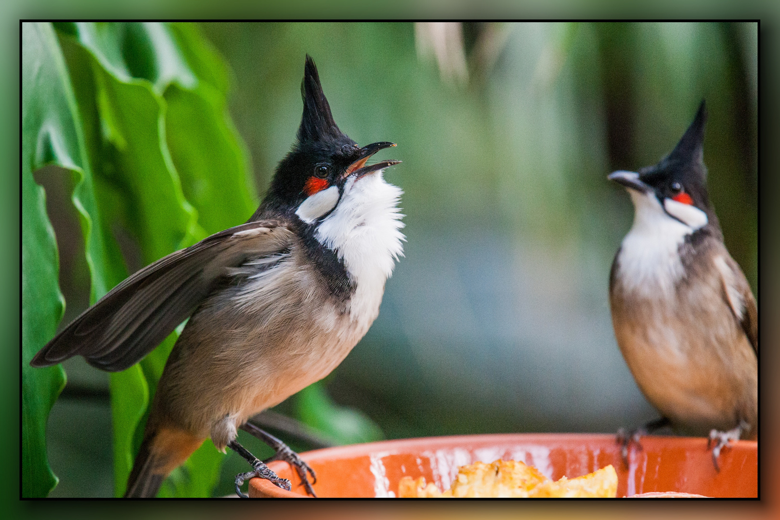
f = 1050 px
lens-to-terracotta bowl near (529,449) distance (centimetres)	33.3
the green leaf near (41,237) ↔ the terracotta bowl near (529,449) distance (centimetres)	17.4
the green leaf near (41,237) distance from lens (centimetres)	34.5
